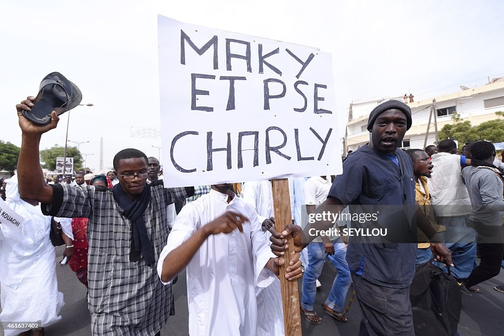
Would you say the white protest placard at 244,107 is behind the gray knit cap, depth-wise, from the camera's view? No
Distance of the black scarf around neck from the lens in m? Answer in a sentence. I'd say 1.48 m.
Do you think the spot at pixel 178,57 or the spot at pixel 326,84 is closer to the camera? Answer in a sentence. The spot at pixel 178,57 is nearer the lens.
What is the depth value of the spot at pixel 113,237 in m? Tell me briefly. Close to 1.46 m.
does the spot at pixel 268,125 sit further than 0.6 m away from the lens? Yes
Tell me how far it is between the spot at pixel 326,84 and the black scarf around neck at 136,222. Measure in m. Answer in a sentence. I get 1.07 m.
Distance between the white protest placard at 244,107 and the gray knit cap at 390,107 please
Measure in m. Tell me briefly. ~0.75 m
